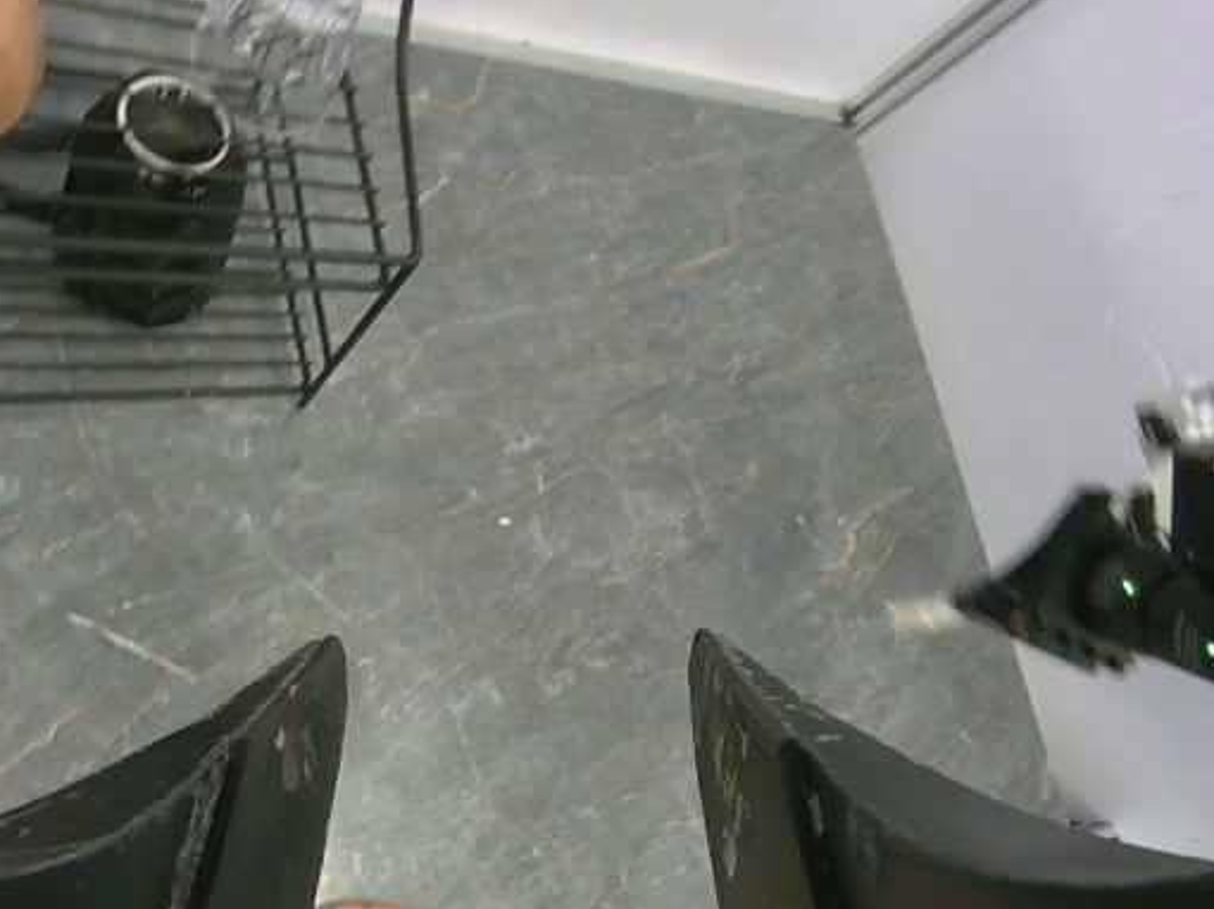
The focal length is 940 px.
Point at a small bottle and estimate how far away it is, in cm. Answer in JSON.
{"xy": [272, 34], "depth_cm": 36.8}
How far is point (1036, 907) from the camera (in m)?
0.050
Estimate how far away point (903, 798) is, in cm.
8.4
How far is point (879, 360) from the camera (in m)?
0.842
